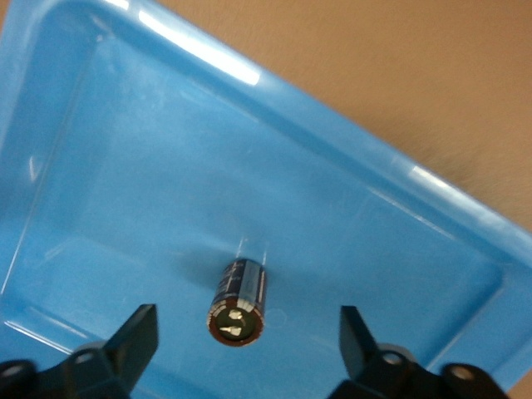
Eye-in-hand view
Compute the x-y correction (end-effector frame, no approach) needed to point the gripper at the blue tray at column 150, row 166.
Options: left by 0.061 m; up by 0.081 m | right by 0.061 m; up by 0.081 m | right by 0.061 m; down by 0.081 m | left by 0.061 m; down by 0.081 m

left by 0.061 m; up by 0.081 m

How far does the capacitor at column 239, row 301 sit to either side of the jaws in m?

Left by 0.005 m

how far forward along the approach axis is the blue tray at column 150, row 166 relative to the finger tips
Options: 0.037 m | 0.079 m

0.037 m

